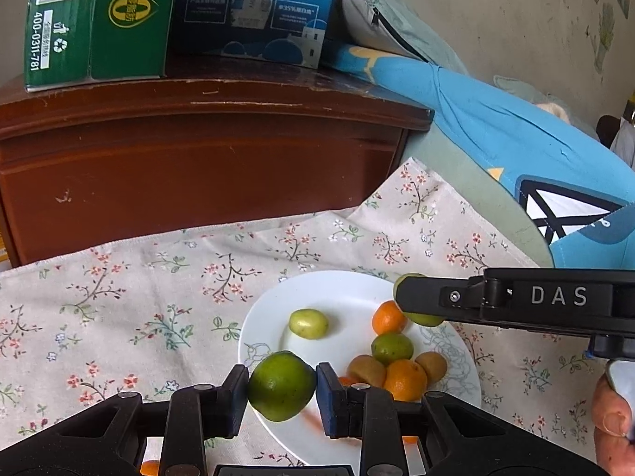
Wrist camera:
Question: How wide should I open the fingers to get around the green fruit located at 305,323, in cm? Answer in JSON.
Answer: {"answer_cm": 3.1}

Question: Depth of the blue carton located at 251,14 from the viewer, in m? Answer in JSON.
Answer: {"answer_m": 0.386}

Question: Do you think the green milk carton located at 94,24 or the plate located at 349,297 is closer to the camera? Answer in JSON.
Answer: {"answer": "green milk carton"}

